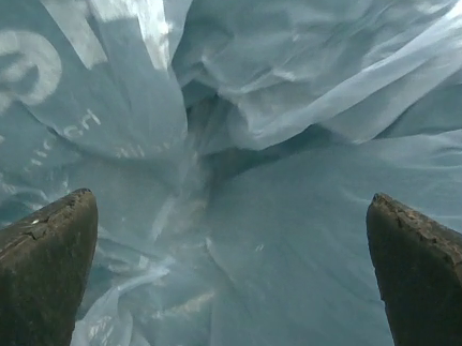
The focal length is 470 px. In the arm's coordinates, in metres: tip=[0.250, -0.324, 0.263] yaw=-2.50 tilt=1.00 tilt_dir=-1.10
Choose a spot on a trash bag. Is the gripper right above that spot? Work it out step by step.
Trash bag: at (241, 54)
Going straight down, the gripper lands at: (165, 194)
Error right in the image ≈ 0.009 m
Error up in the image ≈ 0.056 m
Image right, in the arm's axes = (cos(yaw), sin(yaw)) = (cos(-2.50), sin(-2.50)) = (-0.801, -0.598)
Image up, in the arm's axes = (-sin(yaw), cos(yaw)) = (0.598, -0.801)
Move = error right × image right + error up × image up = 0.009 × (-0.801, -0.598) + 0.056 × (0.598, -0.801) = (0.026, -0.050) m
Target = tip + move = (0.250, -0.324) + (0.026, -0.050) = (0.276, -0.374) m
Length of the move = √(0.026² + (-0.050)²) = 0.056 m
Lined up (within 0.02 m)? 0.056 ≥ 0.02, so no
